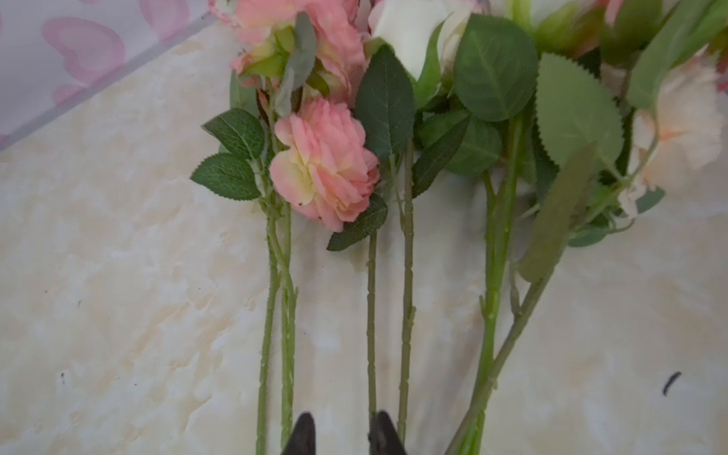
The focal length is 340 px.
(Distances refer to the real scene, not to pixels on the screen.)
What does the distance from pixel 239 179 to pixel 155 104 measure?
16.4cm

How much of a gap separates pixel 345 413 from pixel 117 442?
0.15 meters

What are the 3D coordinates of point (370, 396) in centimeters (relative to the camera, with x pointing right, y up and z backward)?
(0.3, -9.1, -19.2)

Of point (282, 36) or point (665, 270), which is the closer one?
point (282, 36)

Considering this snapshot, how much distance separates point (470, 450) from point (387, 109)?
164 mm

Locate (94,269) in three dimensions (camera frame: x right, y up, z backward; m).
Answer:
(-0.204, -0.029, -0.240)

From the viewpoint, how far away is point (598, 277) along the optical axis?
7.89 inches

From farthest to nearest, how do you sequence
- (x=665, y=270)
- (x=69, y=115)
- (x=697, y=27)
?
(x=69, y=115) → (x=665, y=270) → (x=697, y=27)

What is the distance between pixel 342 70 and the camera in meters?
0.19

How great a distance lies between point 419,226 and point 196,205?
164 mm

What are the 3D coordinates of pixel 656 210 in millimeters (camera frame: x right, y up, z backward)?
(167, 9, -208)

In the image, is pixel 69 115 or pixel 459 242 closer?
pixel 459 242

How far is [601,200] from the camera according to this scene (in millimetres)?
154

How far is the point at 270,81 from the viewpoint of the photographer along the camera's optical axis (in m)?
0.20

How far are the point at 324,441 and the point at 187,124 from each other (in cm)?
24.3

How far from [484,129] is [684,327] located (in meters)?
0.14

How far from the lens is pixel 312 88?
7.16 inches

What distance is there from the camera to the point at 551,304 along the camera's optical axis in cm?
19.9

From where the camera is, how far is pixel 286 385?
198 mm

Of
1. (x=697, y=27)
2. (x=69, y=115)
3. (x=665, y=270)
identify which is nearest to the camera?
(x=697, y=27)

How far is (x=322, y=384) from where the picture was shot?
0.652 feet

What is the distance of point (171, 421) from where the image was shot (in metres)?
0.20
